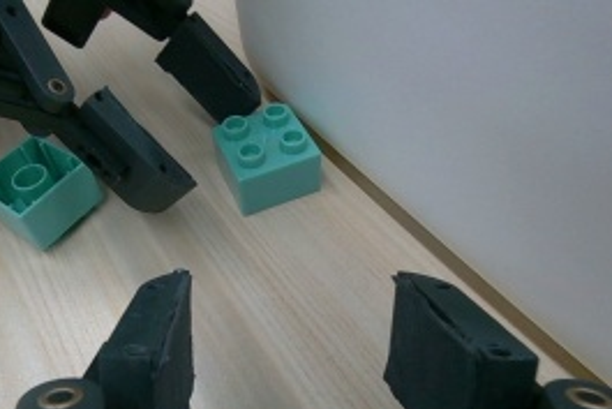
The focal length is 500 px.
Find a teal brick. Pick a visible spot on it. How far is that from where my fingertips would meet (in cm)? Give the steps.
Where the fingertips would meet: at (288, 306), depth ≈ 11.2 cm
Teal brick: at (269, 153), depth ≈ 18.2 cm
Ahead = object depth - fingertip depth = 18.2 - 11.2 = 7.0 cm
Right of the fingertips ≈ -0.1 cm
Down from the fingertips ≈ -5.1 cm
Distance = sqrt(ahead^2 + right^2 + down^2) = sqrt(7.0^2 + (-0.1)^2 + (-5.1)^2) = 8.7 cm
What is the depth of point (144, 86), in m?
0.242
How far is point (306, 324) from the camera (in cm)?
15.9
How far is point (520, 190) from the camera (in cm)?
12.1
